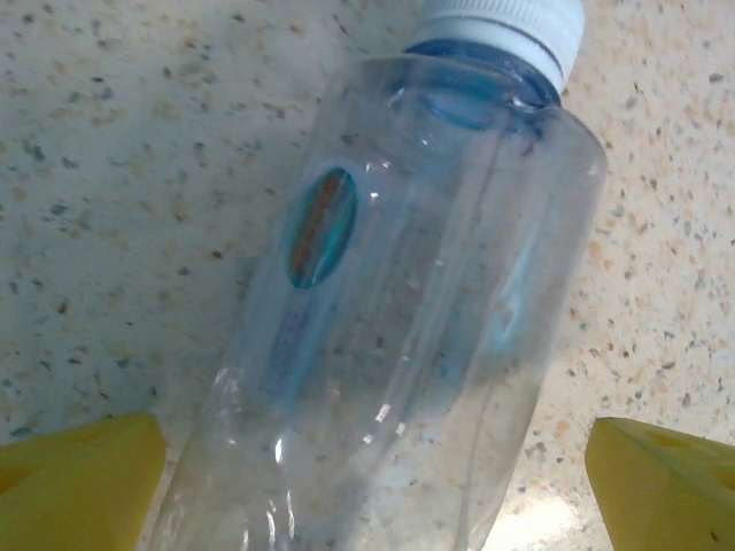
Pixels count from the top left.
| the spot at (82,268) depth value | 10.3 cm. |
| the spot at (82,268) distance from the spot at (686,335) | 16.1 cm. |
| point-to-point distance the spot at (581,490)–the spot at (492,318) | 5.5 cm. |
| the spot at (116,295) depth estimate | 10.4 cm. |
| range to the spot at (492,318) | 11.8 cm. |
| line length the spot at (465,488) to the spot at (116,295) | 10.0 cm. |
